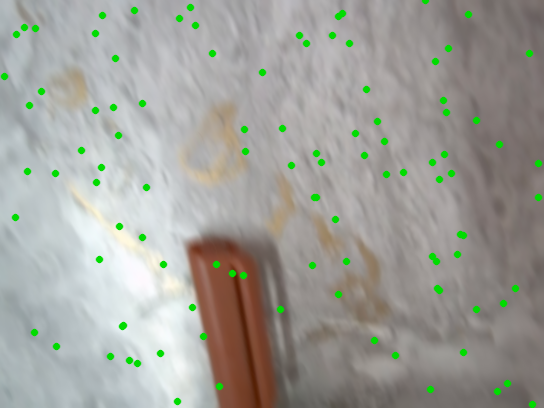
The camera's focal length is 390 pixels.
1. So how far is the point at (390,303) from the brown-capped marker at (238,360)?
About 0.036 meters.
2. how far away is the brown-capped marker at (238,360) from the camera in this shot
About 0.076 meters.
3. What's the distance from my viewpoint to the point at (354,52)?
About 0.082 meters.
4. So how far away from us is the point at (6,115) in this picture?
About 0.089 meters.
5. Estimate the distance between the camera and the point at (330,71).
About 0.082 meters.
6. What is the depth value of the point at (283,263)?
About 0.086 meters.
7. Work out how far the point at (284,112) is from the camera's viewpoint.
About 0.084 meters.
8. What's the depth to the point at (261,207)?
About 0.086 meters.
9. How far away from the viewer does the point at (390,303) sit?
About 0.086 meters.
